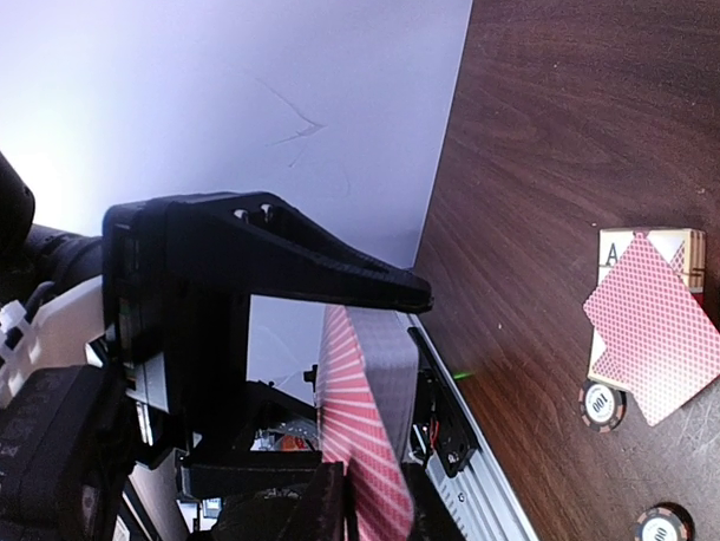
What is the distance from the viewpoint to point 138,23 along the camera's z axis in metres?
0.363

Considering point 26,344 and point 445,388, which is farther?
point 445,388

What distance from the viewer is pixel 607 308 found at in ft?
0.667

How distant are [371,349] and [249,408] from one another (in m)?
0.096

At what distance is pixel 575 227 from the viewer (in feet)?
0.844

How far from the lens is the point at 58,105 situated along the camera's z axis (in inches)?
15.41

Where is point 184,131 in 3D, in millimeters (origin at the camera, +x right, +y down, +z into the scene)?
(-221, -174, 452)

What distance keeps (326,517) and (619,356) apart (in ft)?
0.649

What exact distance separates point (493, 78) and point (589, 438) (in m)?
0.329

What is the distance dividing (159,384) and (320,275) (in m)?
0.063

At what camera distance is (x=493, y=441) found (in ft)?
1.112

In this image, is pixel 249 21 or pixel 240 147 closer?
pixel 249 21

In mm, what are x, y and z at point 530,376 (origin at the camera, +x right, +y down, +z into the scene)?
(139, 87, 300)

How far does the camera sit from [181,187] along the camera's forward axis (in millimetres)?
490

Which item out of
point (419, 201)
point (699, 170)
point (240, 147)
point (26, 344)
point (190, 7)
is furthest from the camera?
point (419, 201)

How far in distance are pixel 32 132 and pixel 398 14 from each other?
511 millimetres

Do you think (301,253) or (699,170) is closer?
(301,253)

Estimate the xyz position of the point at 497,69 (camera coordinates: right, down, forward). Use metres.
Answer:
(0.134, -0.197, 0.342)

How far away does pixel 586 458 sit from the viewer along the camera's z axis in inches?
9.00

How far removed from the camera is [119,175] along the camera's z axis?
463 millimetres

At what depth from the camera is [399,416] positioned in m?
0.091

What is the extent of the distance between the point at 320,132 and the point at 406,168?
12.4 centimetres

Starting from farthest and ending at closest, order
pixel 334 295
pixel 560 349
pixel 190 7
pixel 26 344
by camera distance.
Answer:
pixel 190 7
pixel 560 349
pixel 334 295
pixel 26 344
